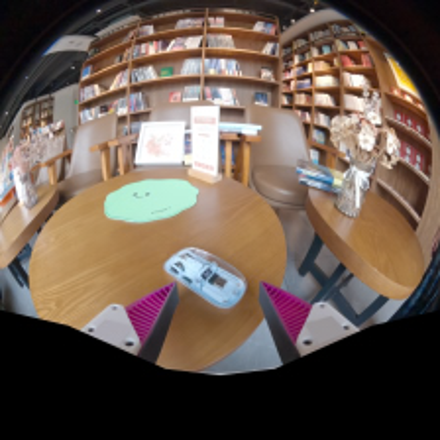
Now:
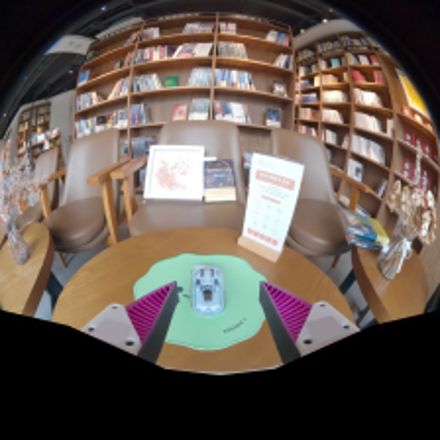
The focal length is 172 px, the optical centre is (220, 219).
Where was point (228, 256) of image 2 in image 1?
[178, 180]
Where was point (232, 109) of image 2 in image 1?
[221, 93]
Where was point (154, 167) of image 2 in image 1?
[144, 140]
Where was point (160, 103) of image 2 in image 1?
[156, 91]
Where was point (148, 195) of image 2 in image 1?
[138, 161]
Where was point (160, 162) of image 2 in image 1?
[149, 135]
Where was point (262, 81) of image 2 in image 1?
[251, 68]
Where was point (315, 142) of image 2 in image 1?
[291, 115]
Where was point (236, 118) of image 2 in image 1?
[225, 102]
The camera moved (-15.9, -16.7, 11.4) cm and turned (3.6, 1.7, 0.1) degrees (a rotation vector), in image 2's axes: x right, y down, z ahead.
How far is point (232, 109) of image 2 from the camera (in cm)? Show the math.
In image 1: (221, 93)
Lens distortion: too large to triangulate
Depth by eye ~ 149.1 cm
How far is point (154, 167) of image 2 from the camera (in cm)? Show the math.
In image 1: (144, 140)
Lens distortion: too large to triangulate
Depth by eye ~ 83.1 cm
